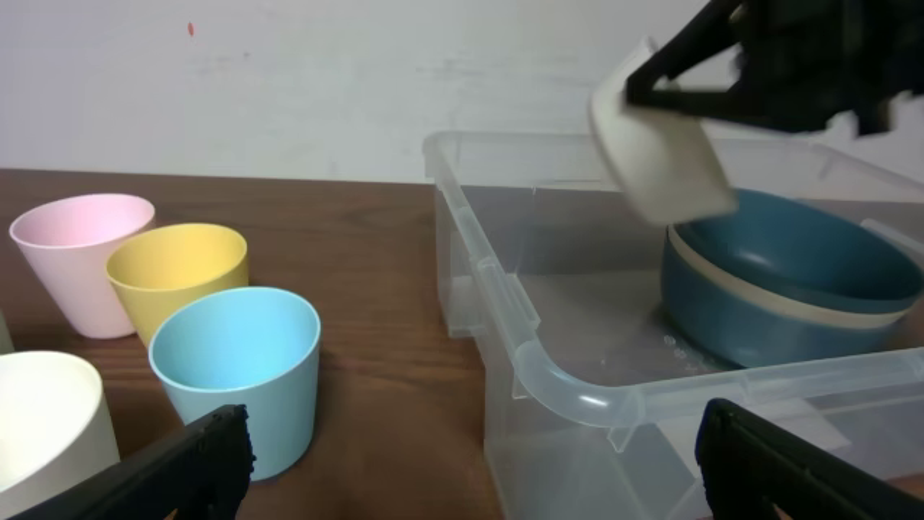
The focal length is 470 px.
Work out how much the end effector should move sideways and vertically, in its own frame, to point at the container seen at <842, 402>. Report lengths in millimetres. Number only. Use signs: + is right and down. [159, 67]
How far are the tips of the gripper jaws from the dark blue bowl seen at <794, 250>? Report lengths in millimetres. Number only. 435
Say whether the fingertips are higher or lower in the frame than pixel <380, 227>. lower
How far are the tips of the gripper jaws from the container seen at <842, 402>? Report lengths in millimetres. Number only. 190
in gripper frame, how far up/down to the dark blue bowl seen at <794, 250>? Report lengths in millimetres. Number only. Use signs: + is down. 101
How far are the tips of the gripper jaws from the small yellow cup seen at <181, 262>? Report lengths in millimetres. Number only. 292
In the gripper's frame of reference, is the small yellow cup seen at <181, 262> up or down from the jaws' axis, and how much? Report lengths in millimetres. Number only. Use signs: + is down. 66
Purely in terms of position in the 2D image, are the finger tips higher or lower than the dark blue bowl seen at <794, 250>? lower
